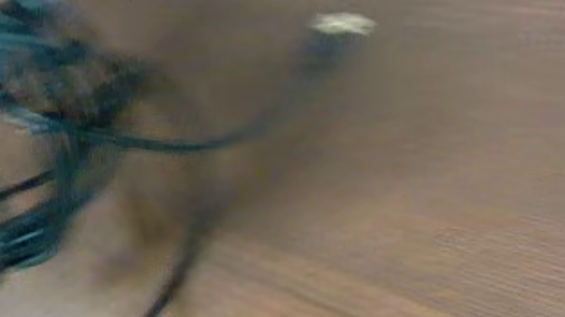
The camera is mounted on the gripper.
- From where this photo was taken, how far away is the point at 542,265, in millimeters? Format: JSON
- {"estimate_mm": 237}
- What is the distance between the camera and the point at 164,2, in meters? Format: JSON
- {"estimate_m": 0.351}
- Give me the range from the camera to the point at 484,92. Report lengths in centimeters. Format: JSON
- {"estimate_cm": 27.2}
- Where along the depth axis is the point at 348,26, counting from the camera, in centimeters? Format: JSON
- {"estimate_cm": 30.7}
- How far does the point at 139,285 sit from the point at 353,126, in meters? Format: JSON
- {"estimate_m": 0.132}
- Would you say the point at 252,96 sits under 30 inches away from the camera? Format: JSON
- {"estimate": true}
